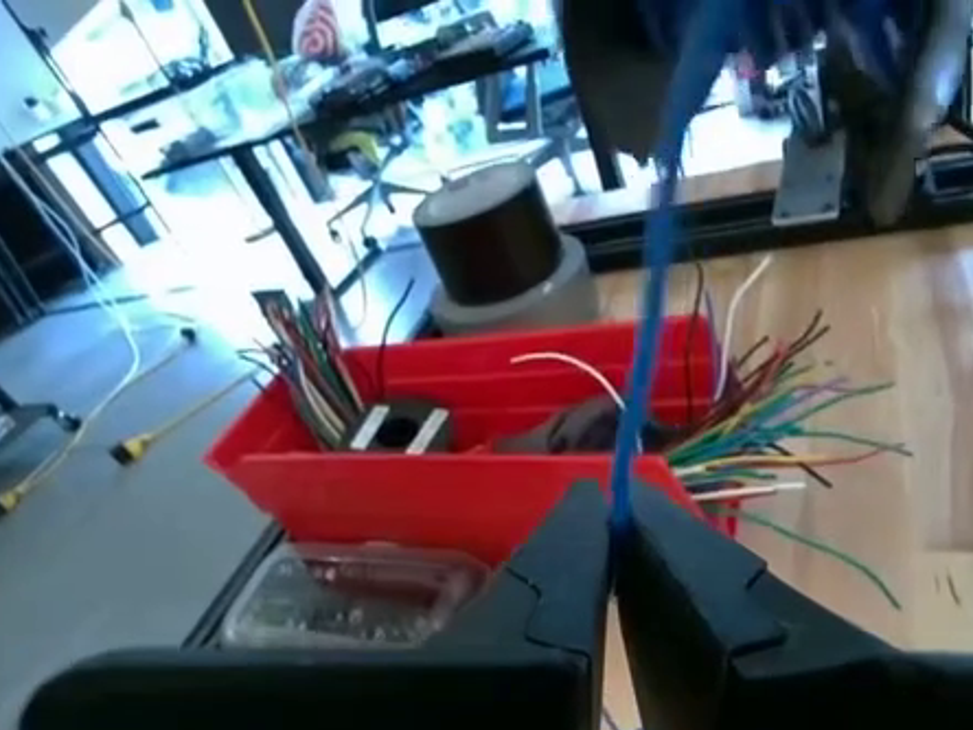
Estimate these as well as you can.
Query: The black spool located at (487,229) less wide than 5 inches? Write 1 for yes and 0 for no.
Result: 1
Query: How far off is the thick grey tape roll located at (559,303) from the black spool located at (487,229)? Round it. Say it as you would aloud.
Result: Three inches
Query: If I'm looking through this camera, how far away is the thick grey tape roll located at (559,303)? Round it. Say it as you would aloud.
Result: Twenty-two inches
